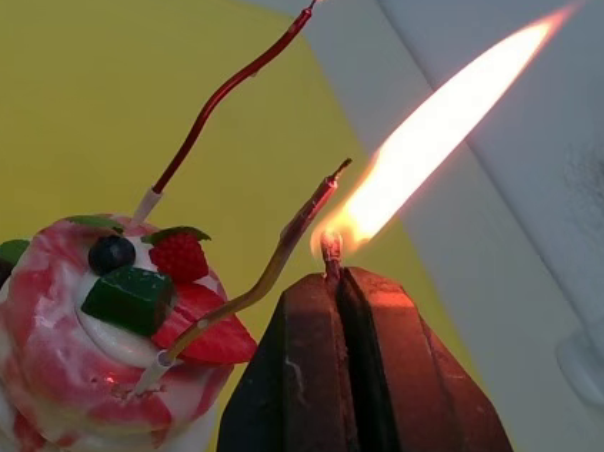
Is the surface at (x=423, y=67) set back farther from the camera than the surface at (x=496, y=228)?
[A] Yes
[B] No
[A] Yes
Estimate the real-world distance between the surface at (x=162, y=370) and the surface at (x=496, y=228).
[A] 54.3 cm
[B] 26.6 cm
[A] 54.3 cm
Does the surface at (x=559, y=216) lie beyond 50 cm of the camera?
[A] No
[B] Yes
[B] Yes
